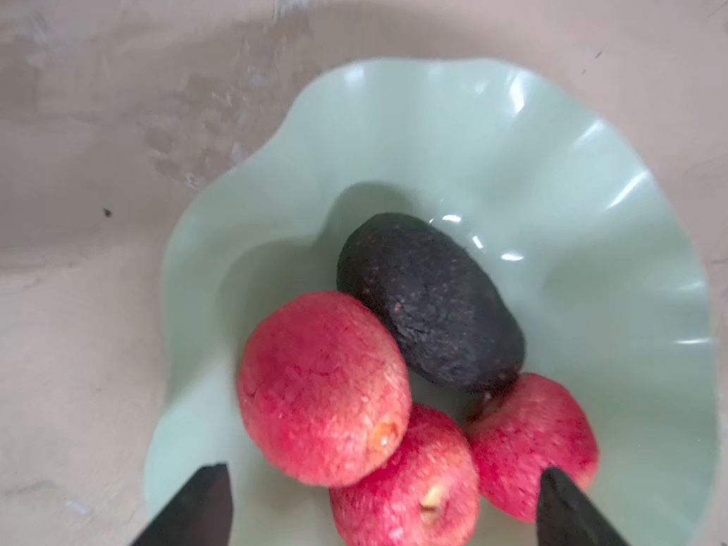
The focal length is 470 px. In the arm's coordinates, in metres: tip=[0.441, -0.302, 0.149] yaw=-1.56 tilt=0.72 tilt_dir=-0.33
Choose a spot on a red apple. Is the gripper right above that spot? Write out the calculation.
Red apple: pixel (323, 385)
Spot straight below the gripper: (328, 444)
Error right in the image ≈ -0.002 m
Error up in the image ≈ 0.015 m
Image right, in the arm's axes = (cos(yaw), sin(yaw)) = (cos(-1.56), sin(-1.56)) = (0.011, -1.000)
Image up, in the arm's axes = (-sin(yaw), cos(yaw)) = (1.000, 0.011)
Move = error right * image right + error up * image up = -0.002 * (0.011, -1.000) + 0.015 * (1.000, 0.011) = (0.015, 0.002) m
Target = tip + move = (0.441, -0.302) + (0.015, 0.002) = (0.456, -0.300) m
Length of the move = sqrt(0.015^2 + 0.002^2) = 0.015 m
Lined up (within 0.02 m)? 0.015 < 0.02, so yes
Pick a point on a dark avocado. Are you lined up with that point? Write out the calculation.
Dark avocado: pixel (413, 276)
Spot straight below the gripper: (328, 444)
Error right in the image ≈ 0.036 m
Error up in the image ≈ 0.050 m
Image right, in the arm's axes = (cos(yaw), sin(yaw)) = (cos(-1.56), sin(-1.56)) = (0.011, -1.000)
Image up, in the arm's axes = (-sin(yaw), cos(yaw)) = (1.000, 0.011)
Move = error right * image right + error up * image up = 0.036 * (0.011, -1.000) + 0.050 * (1.000, 0.011) = (0.050, -0.035) m
Target = tip + move = (0.441, -0.302) + (0.050, -0.035) = (0.491, -0.337) m
Length of the move = sqrt(0.050^2 + (-0.035)^2) = 0.061 m
Lined up (within 0.02 m)? 0.061 >= 0.02, so no
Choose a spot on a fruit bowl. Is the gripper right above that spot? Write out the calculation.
Fruit bowl: pixel (464, 144)
Spot straight below the gripper: (328, 444)
Error right in the image ≈ 0.067 m
Error up in the image ≈ 0.107 m
Image right, in the arm's axes = (cos(yaw), sin(yaw)) = (cos(-1.56), sin(-1.56)) = (0.011, -1.000)
Image up, in the arm's axes = (-sin(yaw), cos(yaw)) = (1.000, 0.011)
Move = error right * image right + error up * image up = 0.067 * (0.011, -1.000) + 0.107 * (1.000, 0.011) = (0.108, -0.066) m
Target = tip + move = (0.441, -0.302) + (0.108, -0.066) = (0.549, -0.368) m
Length of the move = sqrt(0.108^2 + (-0.066)^2) = 0.127 m
Lined up (within 0.02 m)? 0.127 >= 0.02, so no
